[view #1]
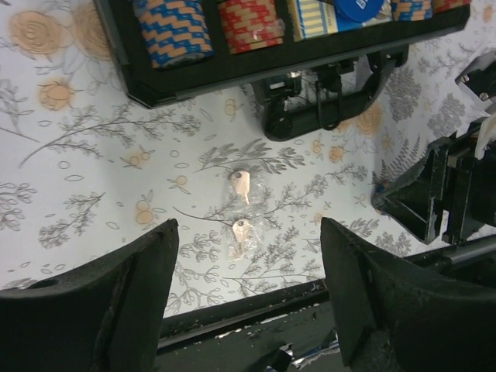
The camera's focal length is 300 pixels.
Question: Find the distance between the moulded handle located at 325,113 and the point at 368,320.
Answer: Just about 0.221 m.

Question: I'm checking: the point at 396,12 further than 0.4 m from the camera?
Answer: no

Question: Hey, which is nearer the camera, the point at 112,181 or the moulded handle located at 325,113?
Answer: The point at 112,181 is in front.

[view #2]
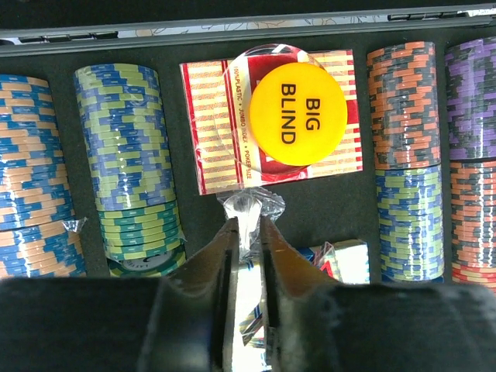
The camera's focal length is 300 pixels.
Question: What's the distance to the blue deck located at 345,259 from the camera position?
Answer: About 0.169 m.

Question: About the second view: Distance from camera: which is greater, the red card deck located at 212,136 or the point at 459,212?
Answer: The point at 459,212 is the more distant one.

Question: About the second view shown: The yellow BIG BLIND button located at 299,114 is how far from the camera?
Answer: Around 0.144 m.

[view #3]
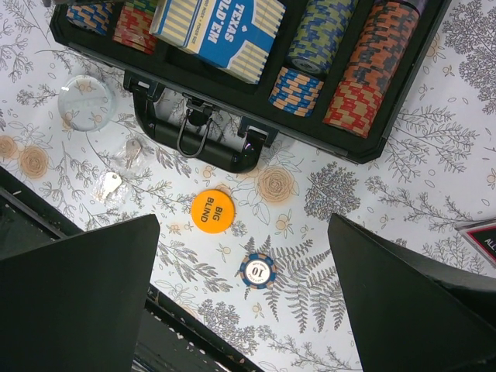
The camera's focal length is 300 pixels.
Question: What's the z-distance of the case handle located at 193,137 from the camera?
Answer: Maybe 0.309 m.

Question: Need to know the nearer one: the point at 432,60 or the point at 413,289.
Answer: The point at 413,289 is nearer.

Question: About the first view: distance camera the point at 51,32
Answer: I'd estimate 0.200 m.

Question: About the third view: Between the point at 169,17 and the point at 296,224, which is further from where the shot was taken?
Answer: Probably the point at 296,224.

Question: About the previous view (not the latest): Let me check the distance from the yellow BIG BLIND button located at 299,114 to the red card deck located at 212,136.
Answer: ~0.043 m

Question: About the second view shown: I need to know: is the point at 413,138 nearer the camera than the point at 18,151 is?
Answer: no

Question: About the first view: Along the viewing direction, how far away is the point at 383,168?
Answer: Close to 0.354 m.

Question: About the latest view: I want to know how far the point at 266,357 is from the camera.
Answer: Roughly 0.342 m from the viewpoint.

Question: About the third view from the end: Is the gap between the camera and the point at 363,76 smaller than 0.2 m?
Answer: no

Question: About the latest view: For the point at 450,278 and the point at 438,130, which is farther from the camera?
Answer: The point at 438,130 is more distant.

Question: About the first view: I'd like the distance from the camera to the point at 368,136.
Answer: 0.336 m or so.

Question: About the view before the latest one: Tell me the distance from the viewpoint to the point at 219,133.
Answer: Close to 0.150 m.

